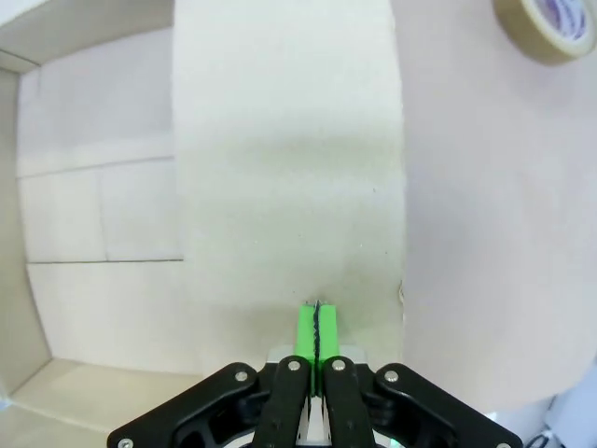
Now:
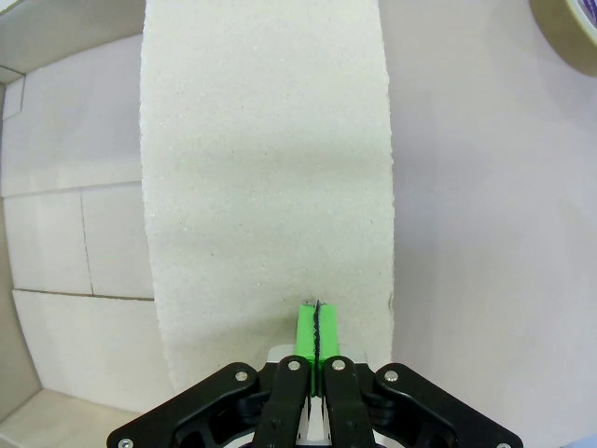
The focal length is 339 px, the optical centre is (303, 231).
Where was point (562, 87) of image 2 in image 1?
[520, 76]
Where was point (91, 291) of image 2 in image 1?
[107, 258]
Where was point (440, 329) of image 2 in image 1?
[415, 283]
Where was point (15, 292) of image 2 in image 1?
[29, 266]
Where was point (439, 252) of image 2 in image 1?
[411, 215]
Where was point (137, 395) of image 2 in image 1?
[147, 354]
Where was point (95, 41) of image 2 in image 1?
[111, 36]
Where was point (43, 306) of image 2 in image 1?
[58, 277]
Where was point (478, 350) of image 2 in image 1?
[450, 302]
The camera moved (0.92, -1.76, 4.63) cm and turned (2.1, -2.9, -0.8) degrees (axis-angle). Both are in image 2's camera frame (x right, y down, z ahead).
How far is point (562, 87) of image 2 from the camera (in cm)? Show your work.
Same point in image 1: (520, 76)
Lens distortion: too large to triangulate
Estimated depth ≈ 20.9 cm
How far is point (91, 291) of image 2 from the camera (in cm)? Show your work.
Same point in image 1: (107, 258)
Lens distortion: too large to triangulate
Estimated depth ≈ 25.4 cm
